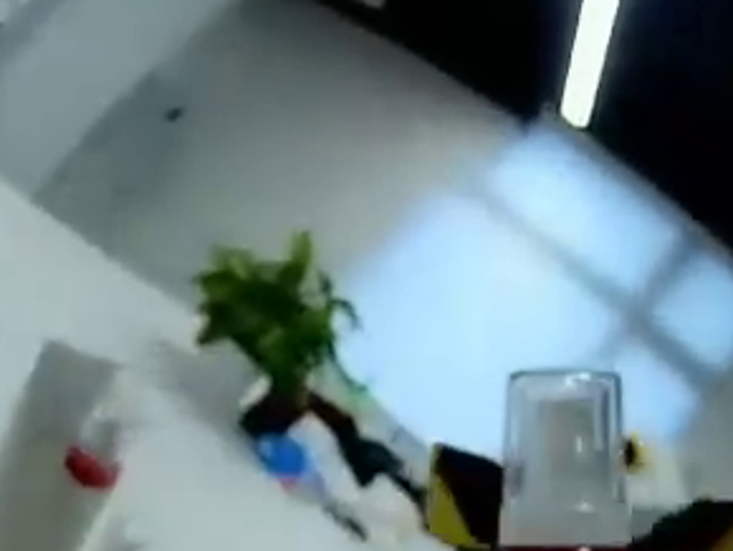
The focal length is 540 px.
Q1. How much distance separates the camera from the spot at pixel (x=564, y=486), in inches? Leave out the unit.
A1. 3.9

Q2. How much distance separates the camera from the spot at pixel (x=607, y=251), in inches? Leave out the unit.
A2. 93.9

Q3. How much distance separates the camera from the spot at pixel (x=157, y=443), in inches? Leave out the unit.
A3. 26.7

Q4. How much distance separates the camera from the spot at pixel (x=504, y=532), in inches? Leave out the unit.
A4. 3.9

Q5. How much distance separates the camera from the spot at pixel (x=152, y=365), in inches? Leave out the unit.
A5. 37.4

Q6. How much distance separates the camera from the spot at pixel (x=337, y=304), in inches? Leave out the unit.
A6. 46.0

